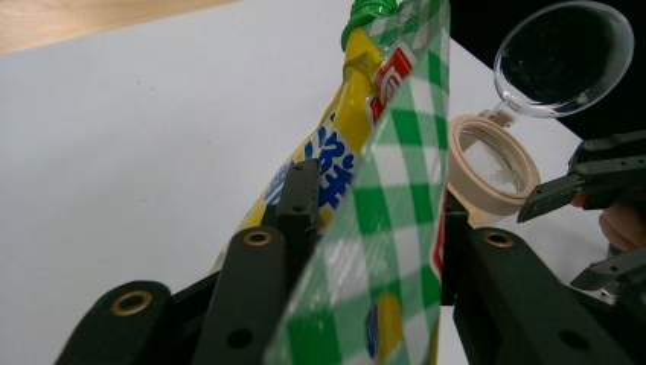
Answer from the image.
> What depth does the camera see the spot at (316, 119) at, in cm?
About 32.5 cm
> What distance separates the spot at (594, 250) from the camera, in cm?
About 36.6 cm
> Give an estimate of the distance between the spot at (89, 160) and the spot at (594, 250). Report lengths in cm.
About 49.4 cm
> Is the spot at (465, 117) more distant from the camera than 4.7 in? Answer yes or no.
Yes
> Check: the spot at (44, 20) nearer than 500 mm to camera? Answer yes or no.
Yes
